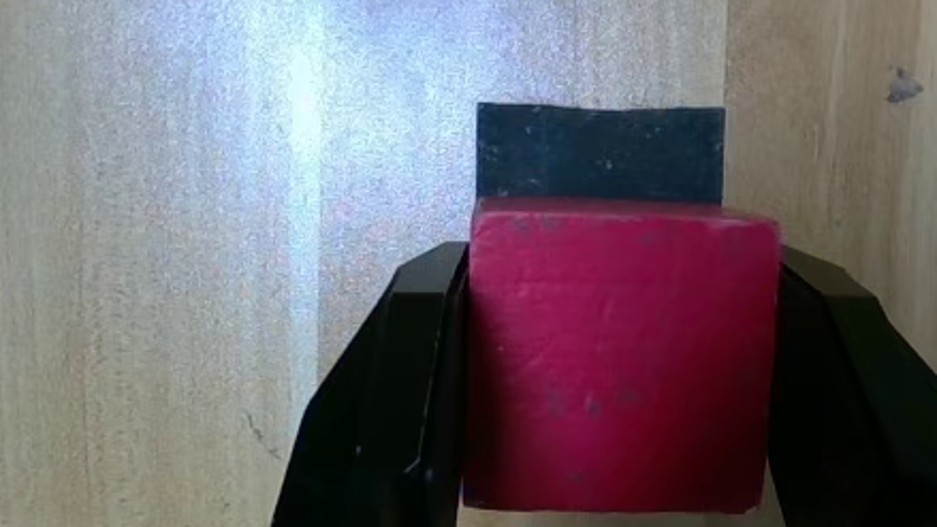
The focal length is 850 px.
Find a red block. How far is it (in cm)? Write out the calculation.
Pixel: (622, 346)
Opposite edges: (469, 352), (770, 360)
Size in pixels = √((770 − 469)² + (360 − 352)²) = 301 px
Physical size ≈ 4.2 cm
Depth = focal length × physical size / size in pixels = 850 × 4.2 / 301 = 11.9 cm
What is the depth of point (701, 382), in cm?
11.7
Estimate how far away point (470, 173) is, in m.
0.17
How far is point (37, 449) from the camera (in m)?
0.18
